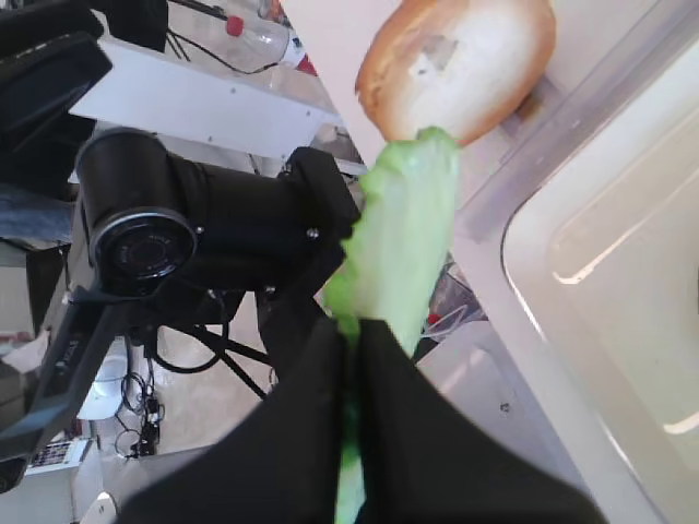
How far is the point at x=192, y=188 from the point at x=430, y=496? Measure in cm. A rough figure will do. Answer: 34 cm.
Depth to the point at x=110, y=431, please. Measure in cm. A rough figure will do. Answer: 381 cm.
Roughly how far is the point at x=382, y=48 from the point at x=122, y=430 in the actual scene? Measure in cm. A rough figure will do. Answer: 402 cm.
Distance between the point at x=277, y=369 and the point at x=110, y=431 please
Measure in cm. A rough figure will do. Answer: 393 cm.
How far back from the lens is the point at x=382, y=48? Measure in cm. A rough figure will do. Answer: 23 cm.
